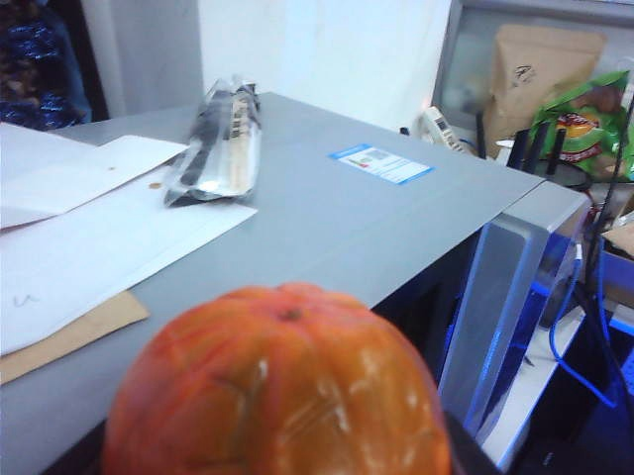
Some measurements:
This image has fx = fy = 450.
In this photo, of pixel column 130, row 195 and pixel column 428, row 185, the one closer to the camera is pixel column 130, row 195.
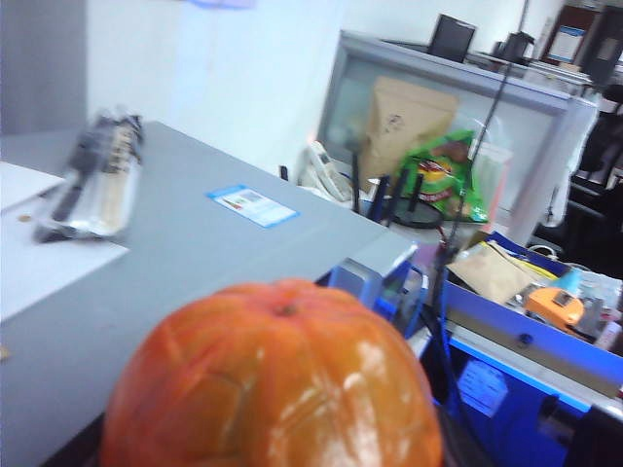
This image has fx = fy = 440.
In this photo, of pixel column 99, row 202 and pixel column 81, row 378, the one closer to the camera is pixel column 81, row 378.
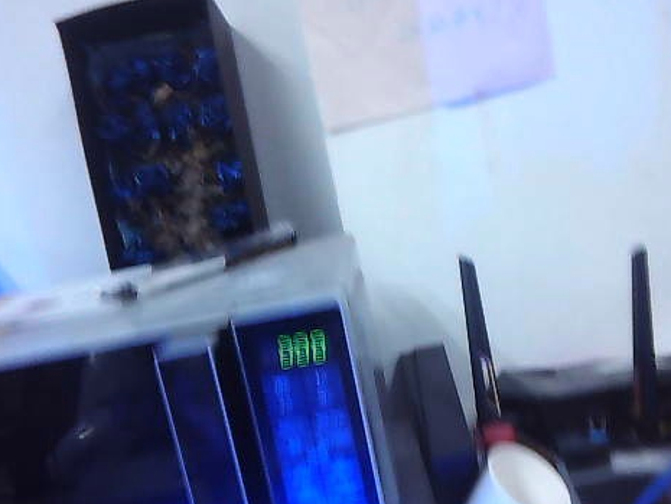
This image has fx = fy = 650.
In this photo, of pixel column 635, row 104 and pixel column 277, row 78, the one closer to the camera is pixel column 635, row 104.
